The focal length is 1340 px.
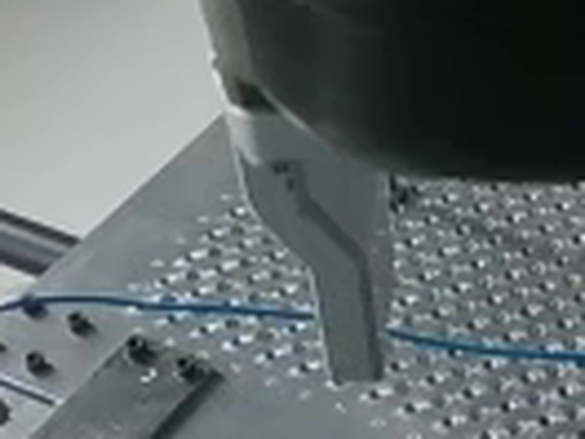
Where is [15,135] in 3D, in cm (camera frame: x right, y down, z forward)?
(-39.4, -12.1, 205.6)

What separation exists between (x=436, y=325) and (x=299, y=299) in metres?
0.07

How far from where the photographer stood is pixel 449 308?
2.220ft

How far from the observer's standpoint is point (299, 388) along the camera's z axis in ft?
2.13

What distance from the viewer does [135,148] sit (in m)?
1.99

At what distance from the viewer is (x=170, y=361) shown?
67.1cm

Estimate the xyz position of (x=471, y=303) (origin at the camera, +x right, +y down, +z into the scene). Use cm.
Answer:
(9.0, 4.3, 67.6)

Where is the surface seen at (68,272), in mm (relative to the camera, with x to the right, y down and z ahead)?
(-116, 28, 738)

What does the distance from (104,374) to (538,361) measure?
20.9cm

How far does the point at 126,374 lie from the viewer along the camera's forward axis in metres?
0.67

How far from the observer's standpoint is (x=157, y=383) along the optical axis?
2.167 feet

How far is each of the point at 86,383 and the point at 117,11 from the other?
1.67m

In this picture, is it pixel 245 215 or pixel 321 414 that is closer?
pixel 321 414

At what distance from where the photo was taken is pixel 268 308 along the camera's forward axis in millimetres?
696

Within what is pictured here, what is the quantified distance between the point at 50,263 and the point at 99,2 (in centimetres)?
156.0

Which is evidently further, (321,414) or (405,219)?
(405,219)

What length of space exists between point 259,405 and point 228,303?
0.07 m

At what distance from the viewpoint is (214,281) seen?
71.8 centimetres

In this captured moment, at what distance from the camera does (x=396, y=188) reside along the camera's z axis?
0.75 m

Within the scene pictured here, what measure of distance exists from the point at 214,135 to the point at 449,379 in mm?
247
